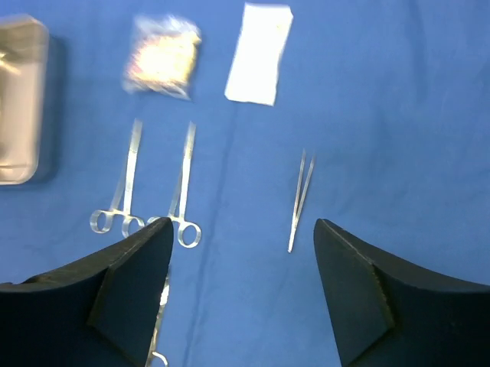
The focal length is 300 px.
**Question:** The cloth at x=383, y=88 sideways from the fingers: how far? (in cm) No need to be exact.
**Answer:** Maybe 17 cm to the right.

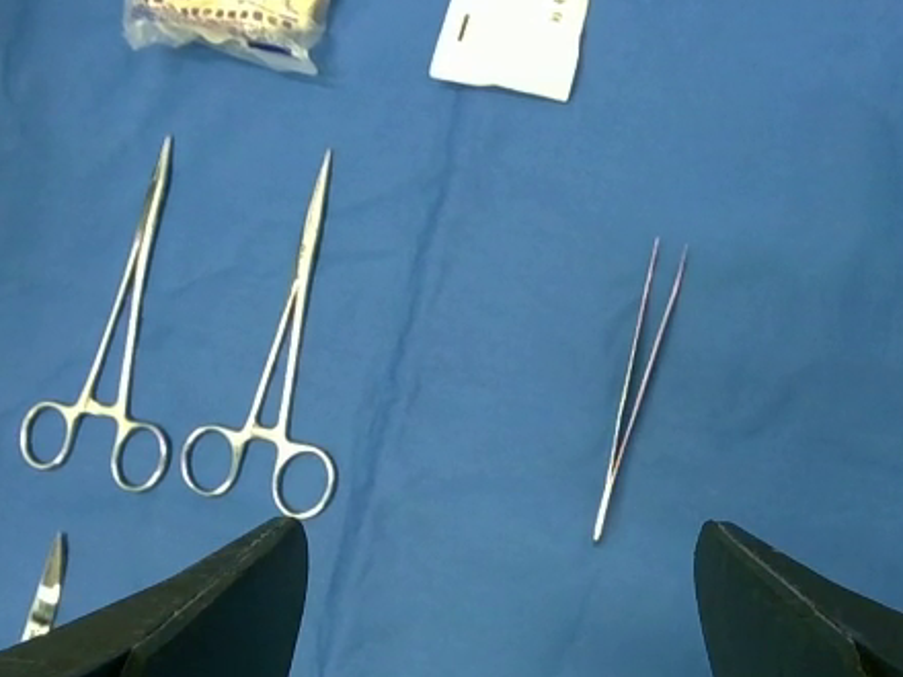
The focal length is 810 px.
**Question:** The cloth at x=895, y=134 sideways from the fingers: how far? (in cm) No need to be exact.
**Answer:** Maybe 15 cm to the right.

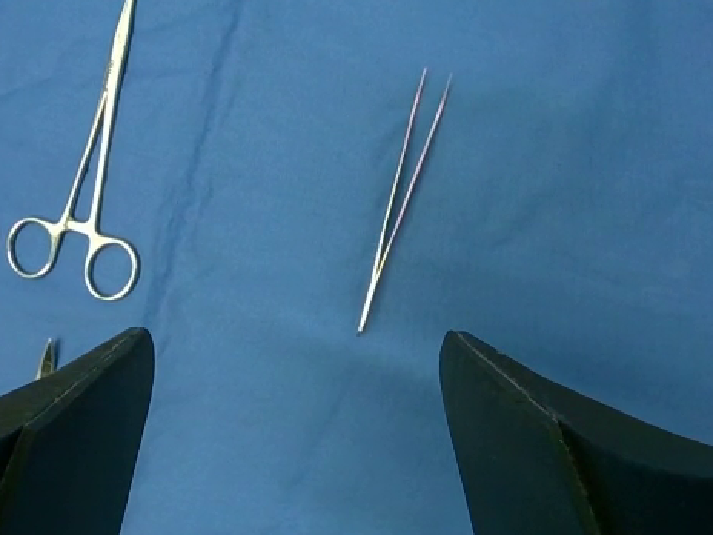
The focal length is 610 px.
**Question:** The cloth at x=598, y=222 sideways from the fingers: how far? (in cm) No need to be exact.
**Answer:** Maybe 13 cm to the right.

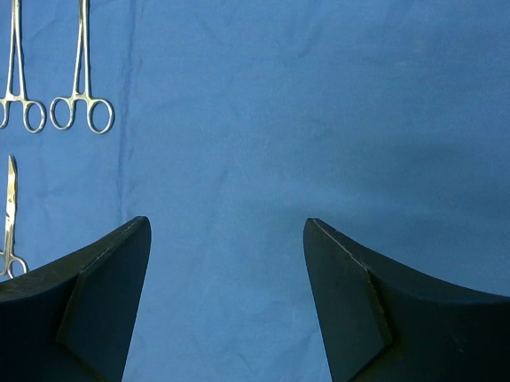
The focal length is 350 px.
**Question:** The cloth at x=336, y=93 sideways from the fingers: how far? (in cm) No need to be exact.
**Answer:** Maybe 8 cm to the right.

